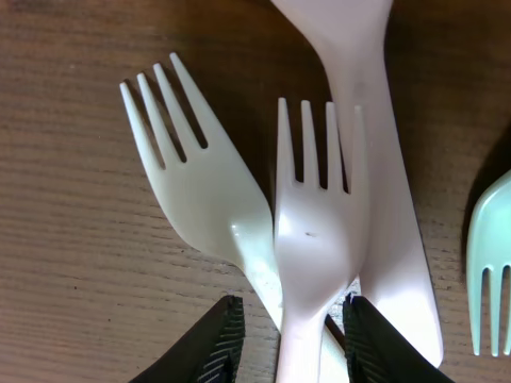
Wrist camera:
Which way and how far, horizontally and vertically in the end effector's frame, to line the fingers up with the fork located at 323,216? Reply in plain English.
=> In gripper coordinates, pointing the fingers straight at the fork located at 323,216 calls for a shift of 1.0 centimetres to the right and 2.8 centimetres up.
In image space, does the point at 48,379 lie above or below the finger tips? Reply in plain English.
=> The point at 48,379 appears below the finger tips in the image.
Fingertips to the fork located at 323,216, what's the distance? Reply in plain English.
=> The fork located at 323,216 sits 3.0 centimetres from the gripper's fingertips.
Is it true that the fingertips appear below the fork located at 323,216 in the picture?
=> Yes.
